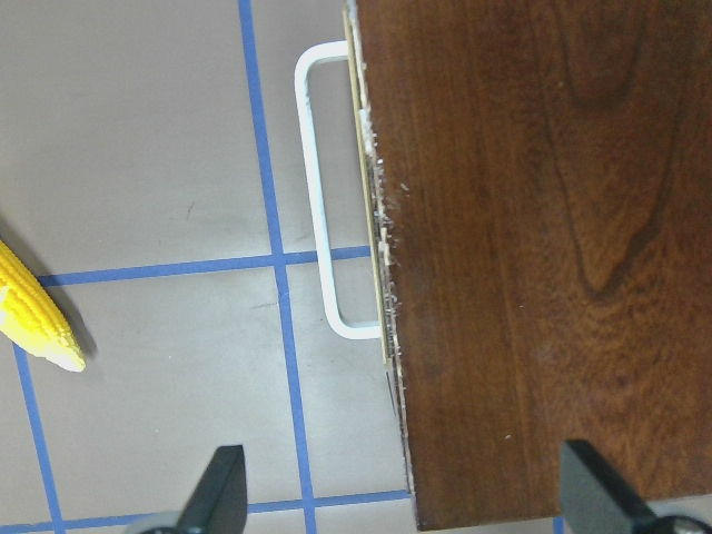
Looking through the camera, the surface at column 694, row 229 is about 244 mm away.
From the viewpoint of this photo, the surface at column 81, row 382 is 473 mm away.
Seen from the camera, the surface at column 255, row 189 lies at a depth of 444 mm.
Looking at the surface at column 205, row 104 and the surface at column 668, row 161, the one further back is the surface at column 205, row 104.
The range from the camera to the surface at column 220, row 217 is 448 mm.
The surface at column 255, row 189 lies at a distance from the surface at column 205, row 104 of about 81 mm.
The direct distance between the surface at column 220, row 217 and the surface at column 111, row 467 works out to 263 mm.
